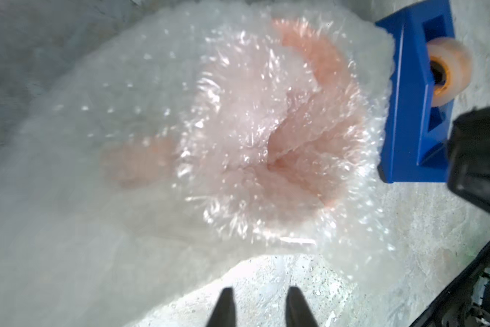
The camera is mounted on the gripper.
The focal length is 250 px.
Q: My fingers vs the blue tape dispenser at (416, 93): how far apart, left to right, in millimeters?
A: About 132 millimeters right, I think.
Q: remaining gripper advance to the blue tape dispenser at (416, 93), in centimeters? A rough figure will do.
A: Around 15 centimeters to go.
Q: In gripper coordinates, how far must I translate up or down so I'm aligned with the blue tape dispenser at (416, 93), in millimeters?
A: It's 36 millimeters up in the gripper's frame.
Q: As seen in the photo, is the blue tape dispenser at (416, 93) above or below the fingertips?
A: In the photo, the blue tape dispenser at (416, 93) is above the fingertips.
